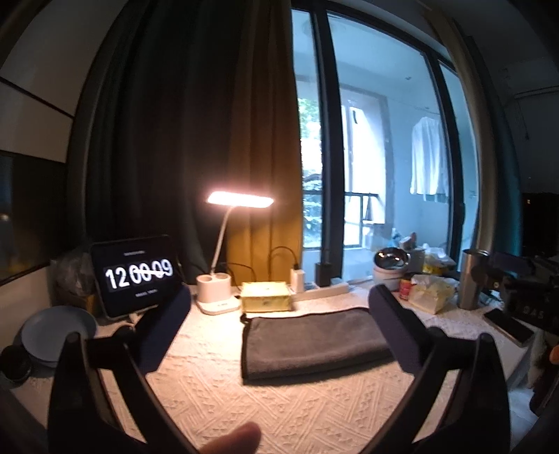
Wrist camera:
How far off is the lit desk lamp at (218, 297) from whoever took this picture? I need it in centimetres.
Close to 51.2 centimetres.

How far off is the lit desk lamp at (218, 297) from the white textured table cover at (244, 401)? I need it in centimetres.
I get 32.0 centimetres.

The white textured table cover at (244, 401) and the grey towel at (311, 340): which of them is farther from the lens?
The farther one is the grey towel.

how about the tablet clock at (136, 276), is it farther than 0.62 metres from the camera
No

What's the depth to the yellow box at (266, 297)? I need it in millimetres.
Close to 490 millimetres.

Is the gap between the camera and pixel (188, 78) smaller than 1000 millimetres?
Yes

